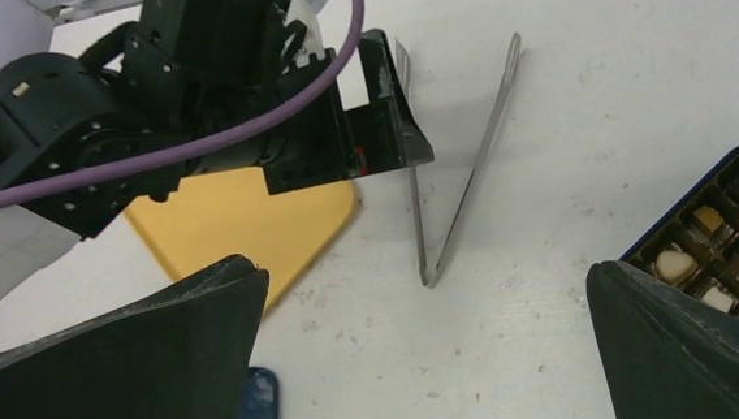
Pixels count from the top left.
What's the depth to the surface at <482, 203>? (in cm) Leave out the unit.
55.7
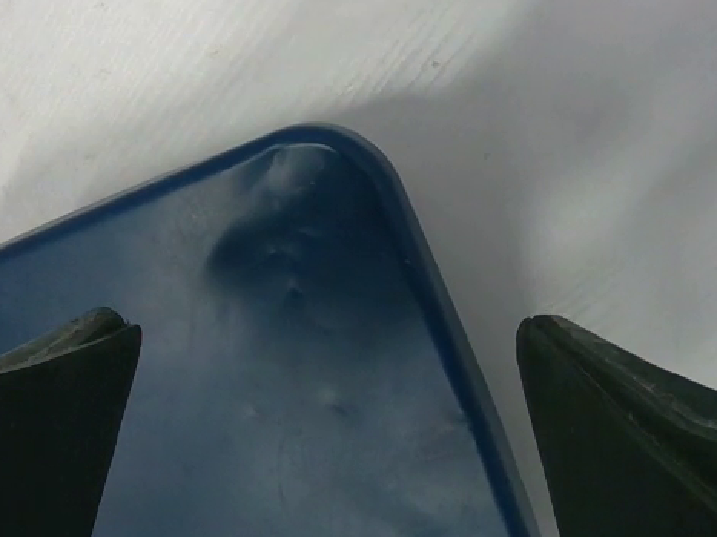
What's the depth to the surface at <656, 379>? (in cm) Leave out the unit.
10.3
